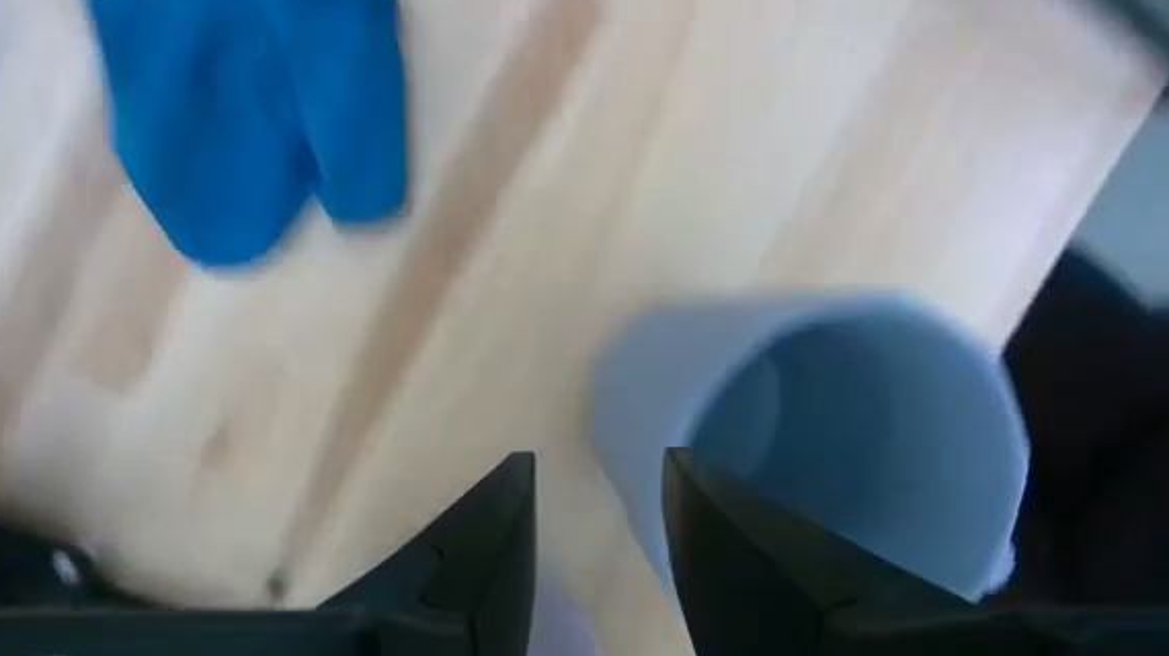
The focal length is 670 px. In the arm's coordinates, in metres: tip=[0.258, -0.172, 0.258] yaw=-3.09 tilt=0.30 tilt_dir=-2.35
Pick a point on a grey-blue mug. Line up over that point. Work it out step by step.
Grey-blue mug: at (837, 439)
Going straight down, the gripper lands at: (449, 328)
Gap right in the image: about 0.105 m
Gap up in the image: about -0.021 m
Image right, in the arm's axes = (cos(yaw), sin(yaw)) = (cos(-3.09), sin(-3.09)) = (-0.999, -0.052)
Image up, in the arm's axes = (-sin(yaw), cos(yaw)) = (0.052, -0.999)
Move = gap right * image right + gap up * image up = 0.105 * (-0.999, -0.052) + (-0.021) * (0.052, -0.999) = (-0.106, 0.016) m
New position = tip + move = (0.258, -0.172) + (-0.106, 0.016) = (0.152, -0.156) m
Length of the move = sqrt((-0.106)^2 + 0.016^2) = 0.107 m
Lined up already (within 0.02 m)? 0.107 >= 0.02, so no
